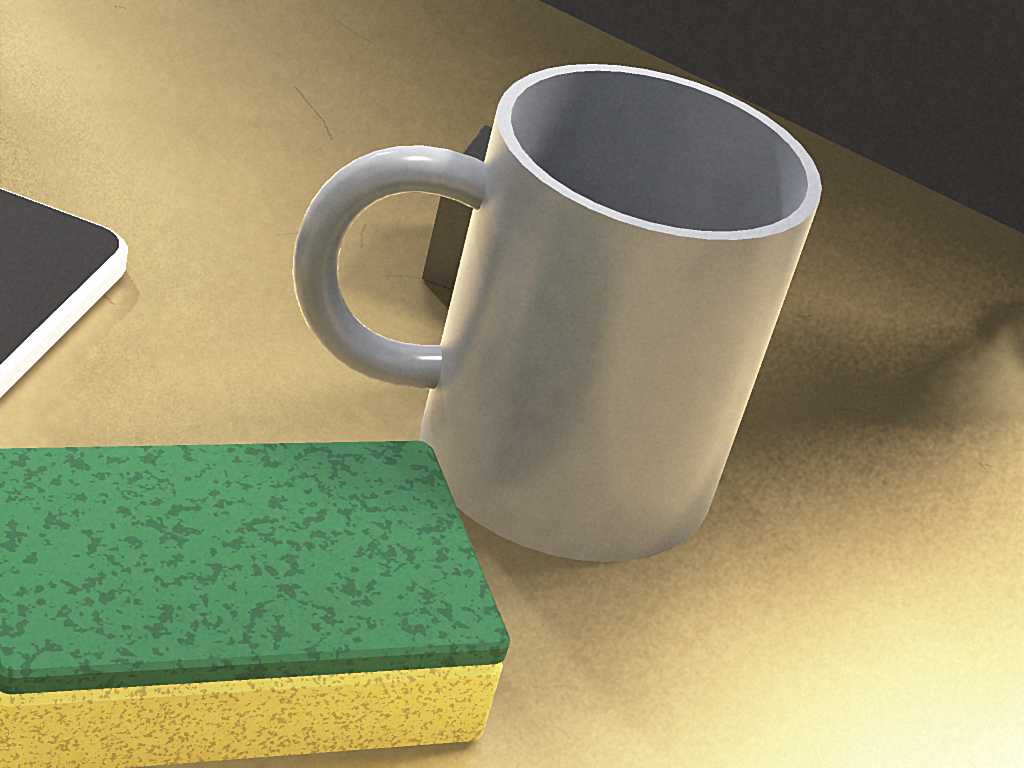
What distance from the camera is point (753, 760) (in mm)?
402

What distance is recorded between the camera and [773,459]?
488 millimetres

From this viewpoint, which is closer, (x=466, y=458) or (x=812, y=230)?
(x=466, y=458)

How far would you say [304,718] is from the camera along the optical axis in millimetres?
368

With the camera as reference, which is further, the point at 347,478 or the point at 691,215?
the point at 691,215

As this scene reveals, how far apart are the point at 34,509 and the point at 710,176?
0.569ft

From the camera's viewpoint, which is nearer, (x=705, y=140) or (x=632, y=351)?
(x=632, y=351)

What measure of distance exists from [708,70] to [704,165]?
36.7 centimetres

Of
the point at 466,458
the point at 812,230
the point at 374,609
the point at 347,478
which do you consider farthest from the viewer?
the point at 812,230

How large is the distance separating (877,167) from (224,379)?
0.26 meters

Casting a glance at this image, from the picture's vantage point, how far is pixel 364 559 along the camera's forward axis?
15.07 inches

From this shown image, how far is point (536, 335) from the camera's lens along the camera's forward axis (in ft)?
1.35

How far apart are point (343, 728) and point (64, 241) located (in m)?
0.17

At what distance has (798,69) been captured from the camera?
2.586 ft

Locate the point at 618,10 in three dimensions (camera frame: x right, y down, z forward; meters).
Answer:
(0.044, -0.155, 0.822)

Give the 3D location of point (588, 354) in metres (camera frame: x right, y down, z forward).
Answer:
(0.016, -0.006, 0.409)

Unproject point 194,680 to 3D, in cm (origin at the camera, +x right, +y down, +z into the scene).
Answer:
(-5.7, 5.3, 35.4)

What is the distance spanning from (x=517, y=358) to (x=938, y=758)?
122mm

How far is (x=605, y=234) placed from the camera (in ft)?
1.29

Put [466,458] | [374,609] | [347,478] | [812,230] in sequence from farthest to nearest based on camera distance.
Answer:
1. [812,230]
2. [466,458]
3. [347,478]
4. [374,609]

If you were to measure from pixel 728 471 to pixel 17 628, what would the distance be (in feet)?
0.63

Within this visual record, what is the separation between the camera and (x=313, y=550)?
382 mm

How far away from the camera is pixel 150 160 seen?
1.762 feet
